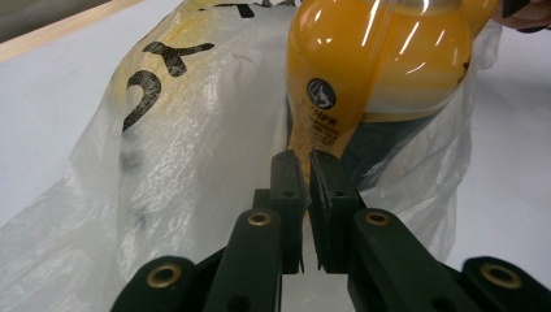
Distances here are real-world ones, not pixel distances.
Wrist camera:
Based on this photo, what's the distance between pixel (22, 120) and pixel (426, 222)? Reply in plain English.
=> Around 30.8 cm, point to point.
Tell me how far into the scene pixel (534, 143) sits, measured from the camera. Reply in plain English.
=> Estimated at 24.1 cm.
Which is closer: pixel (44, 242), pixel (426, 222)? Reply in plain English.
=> The closer one is pixel (44, 242).
